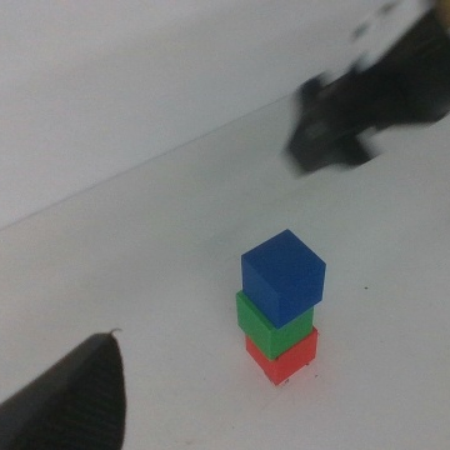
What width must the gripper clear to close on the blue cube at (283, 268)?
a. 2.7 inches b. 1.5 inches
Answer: a
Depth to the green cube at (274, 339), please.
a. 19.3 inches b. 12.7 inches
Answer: a
